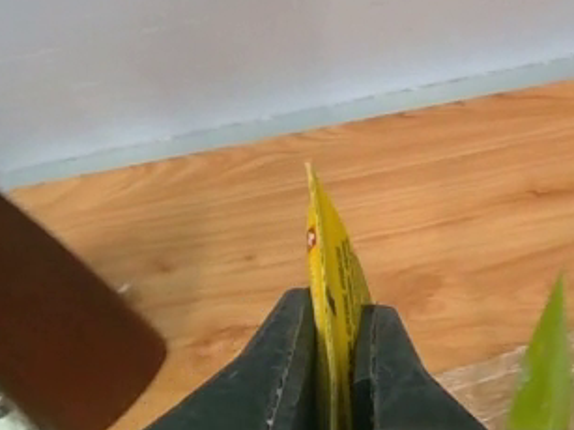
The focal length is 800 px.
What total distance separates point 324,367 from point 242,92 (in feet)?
1.557

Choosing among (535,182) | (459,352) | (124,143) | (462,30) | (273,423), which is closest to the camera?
(273,423)

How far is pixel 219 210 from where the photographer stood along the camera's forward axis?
539mm

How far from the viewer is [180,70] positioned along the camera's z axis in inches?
21.65

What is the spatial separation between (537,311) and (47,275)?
264 mm

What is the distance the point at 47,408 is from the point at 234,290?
12.8 cm

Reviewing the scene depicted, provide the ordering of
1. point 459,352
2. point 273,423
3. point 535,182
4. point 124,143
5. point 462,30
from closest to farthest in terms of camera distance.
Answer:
point 273,423 → point 459,352 → point 535,182 → point 462,30 → point 124,143

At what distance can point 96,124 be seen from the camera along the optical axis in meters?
0.585

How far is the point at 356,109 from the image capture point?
22.41 inches

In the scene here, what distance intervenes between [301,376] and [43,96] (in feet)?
1.629

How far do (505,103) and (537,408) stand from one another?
276 mm

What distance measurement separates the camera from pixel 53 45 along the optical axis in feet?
1.726

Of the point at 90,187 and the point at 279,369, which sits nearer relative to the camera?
the point at 279,369

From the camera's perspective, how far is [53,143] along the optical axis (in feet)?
1.961

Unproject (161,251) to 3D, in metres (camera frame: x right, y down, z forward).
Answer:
(-0.079, 0.024, 0.530)

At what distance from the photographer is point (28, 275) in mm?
393

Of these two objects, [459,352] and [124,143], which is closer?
[459,352]

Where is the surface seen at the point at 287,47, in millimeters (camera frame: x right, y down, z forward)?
(1, -112, 542)

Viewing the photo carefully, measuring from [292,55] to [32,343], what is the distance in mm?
256

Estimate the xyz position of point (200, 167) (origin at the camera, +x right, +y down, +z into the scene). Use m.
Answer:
(-0.058, -0.033, 0.563)

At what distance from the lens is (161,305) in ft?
1.662

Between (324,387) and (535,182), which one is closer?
(324,387)

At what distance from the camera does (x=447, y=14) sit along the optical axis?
52.8cm
